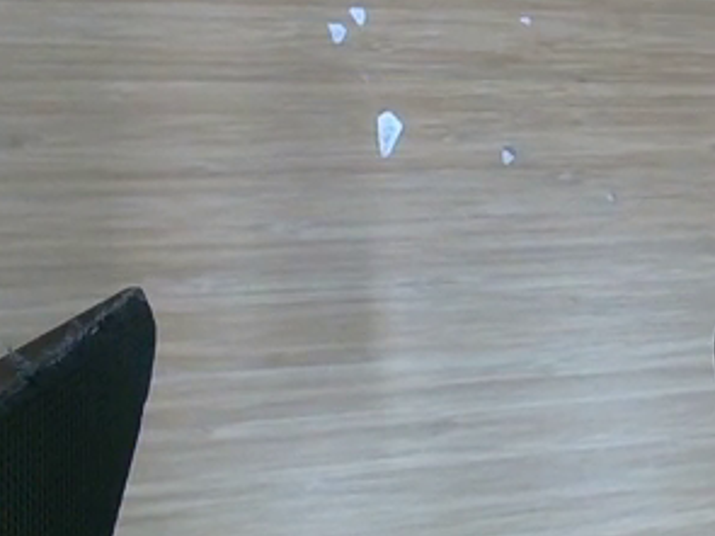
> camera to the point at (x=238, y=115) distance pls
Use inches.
13.5
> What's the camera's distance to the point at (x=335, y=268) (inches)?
13.7
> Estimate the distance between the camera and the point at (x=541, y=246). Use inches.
14.1
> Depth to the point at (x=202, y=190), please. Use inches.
13.4
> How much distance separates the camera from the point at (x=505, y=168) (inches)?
14.1
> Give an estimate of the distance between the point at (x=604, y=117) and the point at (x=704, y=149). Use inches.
1.8
